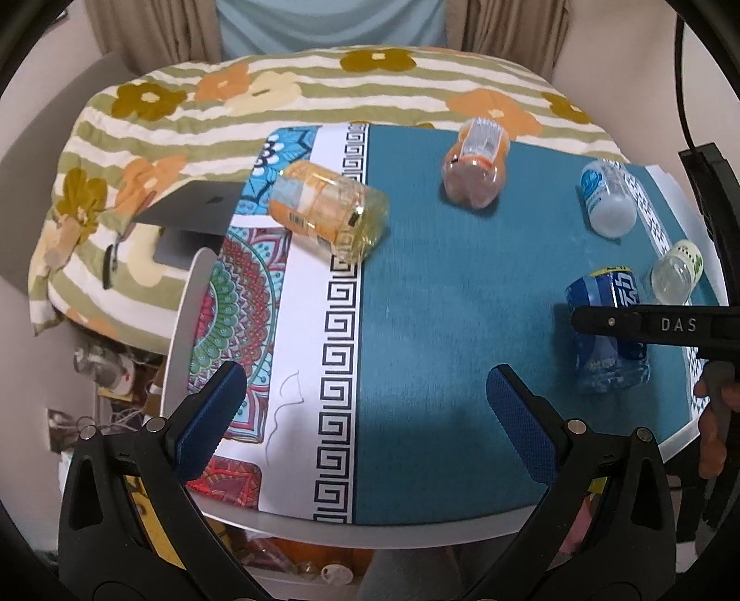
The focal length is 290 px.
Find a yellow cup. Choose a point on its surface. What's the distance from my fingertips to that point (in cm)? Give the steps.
Where the fingertips would meet: at (367, 357), depth ≈ 13.1 cm
Yellow cup: at (329, 211), depth ≈ 18.8 cm
Forward = object depth − fingertip depth = 18.8 − 13.1 = 5.7 cm
Right of the fingertips ≈ -2.6 cm
Down from the fingertips ≈ -8.3 cm
Distance = √(forward² + right² + down²) = √(5.7² + (-2.6)² + (-8.3)²) = 10.4 cm
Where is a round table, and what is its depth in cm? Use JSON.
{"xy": [189, 297], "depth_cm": 18.1}
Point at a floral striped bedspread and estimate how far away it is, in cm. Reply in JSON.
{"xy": [278, 93], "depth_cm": 69.3}
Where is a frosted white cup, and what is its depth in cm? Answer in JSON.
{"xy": [606, 199], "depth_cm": 20.4}
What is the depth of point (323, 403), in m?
0.182
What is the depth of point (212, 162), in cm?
58.9
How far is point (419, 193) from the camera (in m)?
0.263
